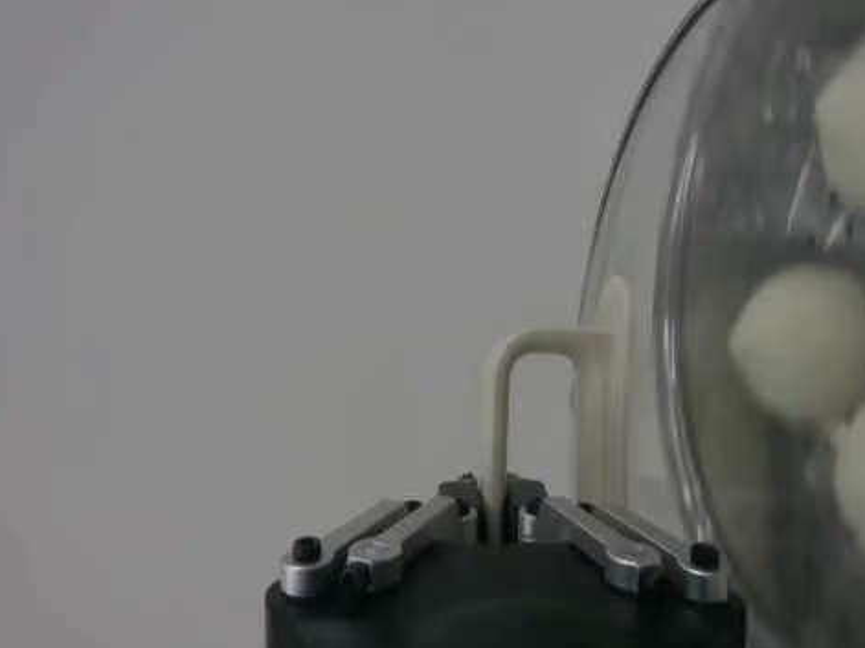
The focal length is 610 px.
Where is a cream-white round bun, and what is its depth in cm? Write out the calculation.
Position in the image: (803, 342)
Edges: (803, 265), (803, 421)
Apparent size = 421 - 265 = 156 px
Real size ≈ 7.8 cm
Distance from the camera = focal length * real size / apparent size = 610 * 7.8 / 156 = 30.5 cm
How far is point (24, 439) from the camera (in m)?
0.55
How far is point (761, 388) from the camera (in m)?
0.30
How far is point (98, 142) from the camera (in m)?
0.55
